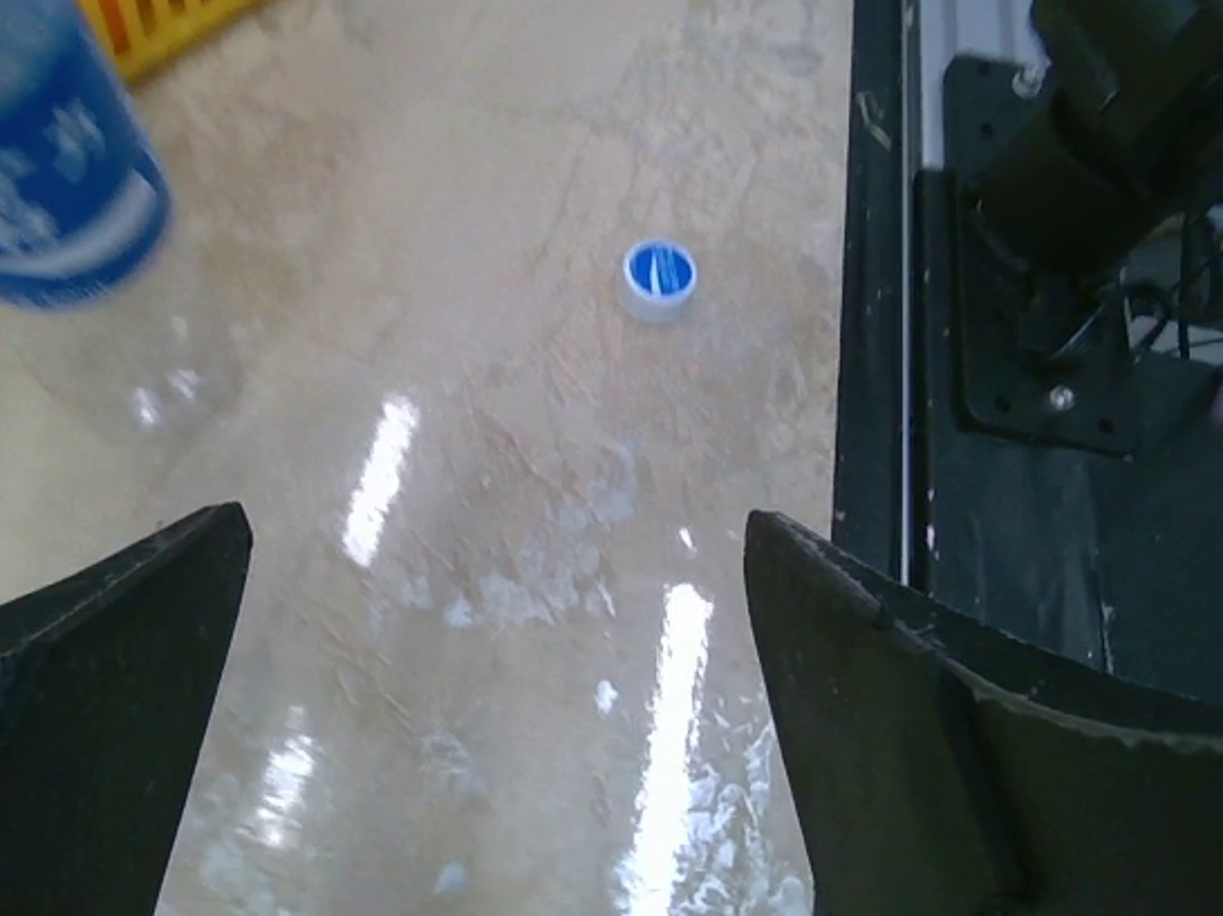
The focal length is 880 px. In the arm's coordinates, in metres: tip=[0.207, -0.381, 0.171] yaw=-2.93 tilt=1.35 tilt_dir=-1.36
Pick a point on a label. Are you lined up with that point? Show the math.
Label: pixel (30, 204)
Going straight down, the gripper lands at: (492, 690)
Gap right in the image ~ -0.101 m
Gap up in the image ~ 0.073 m
Image right, in the arm's axes = (cos(yaw), sin(yaw)) = (cos(-2.93), sin(-2.93)) = (-0.978, -0.210)
Image up, in the arm's axes = (-sin(yaw), cos(yaw)) = (0.210, -0.978)
Move = gap right * image right + gap up * image up = -0.101 * (-0.978, -0.210) + 0.073 * (0.210, -0.978) = (0.114, -0.050) m
Target = tip + move = (0.207, -0.381) + (0.114, -0.050) = (0.321, -0.431) m
Distance to move = sqrt(0.114**2 + (-0.050)**2) = 0.124 m
Lined up (within 0.02 m)? 0.124 >= 0.02, so no
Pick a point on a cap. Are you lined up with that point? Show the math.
Cap: pixel (657, 267)
Going straight down, the gripper lands at: (492, 690)
Gap right in the image ~ 0.060 m
Gap up in the image ~ 0.154 m
Image right, in the arm's axes = (cos(yaw), sin(yaw)) = (cos(-2.93), sin(-2.93)) = (-0.978, -0.210)
Image up, in the arm's axes = (-sin(yaw), cos(yaw)) = (0.210, -0.978)
Move = gap right * image right + gap up * image up = 0.060 * (-0.978, -0.210) + 0.154 * (0.210, -0.978) = (-0.026, -0.163) m
Target = tip + move = (0.207, -0.381) + (-0.026, -0.163) = (0.181, -0.544) m
Distance to move = sqrt((-0.026)**2 + (-0.163)**2) = 0.165 m
Lined up (within 0.02 m)? 0.165 >= 0.02, so no
